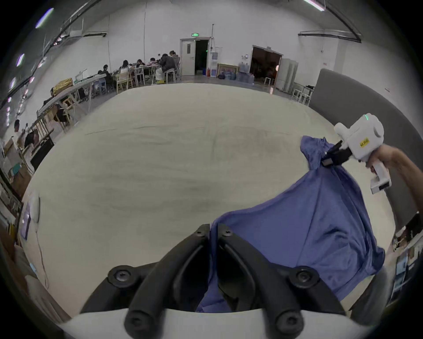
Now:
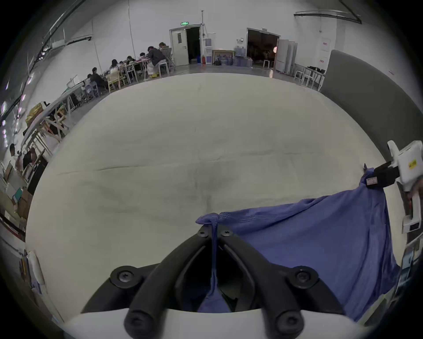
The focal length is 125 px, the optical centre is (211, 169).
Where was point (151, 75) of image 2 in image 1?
[159, 81]
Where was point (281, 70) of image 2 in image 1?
[280, 88]
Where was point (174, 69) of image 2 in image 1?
[180, 78]
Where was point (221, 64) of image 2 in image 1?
[225, 78]
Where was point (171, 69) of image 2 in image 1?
[178, 77]
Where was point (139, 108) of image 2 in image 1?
[163, 101]
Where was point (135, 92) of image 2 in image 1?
[154, 91]
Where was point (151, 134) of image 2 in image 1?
[178, 115]
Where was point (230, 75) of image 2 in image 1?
[233, 88]
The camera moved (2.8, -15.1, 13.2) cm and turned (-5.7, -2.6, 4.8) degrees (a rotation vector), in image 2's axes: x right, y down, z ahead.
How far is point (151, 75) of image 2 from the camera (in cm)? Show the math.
Same point in image 1: (159, 81)
Lens distortion: too large to triangulate
Estimated depth ≈ 309.0 cm
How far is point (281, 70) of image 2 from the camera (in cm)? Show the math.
Same point in image 1: (280, 88)
Lens distortion: too large to triangulate
Estimated depth ≈ 413.3 cm
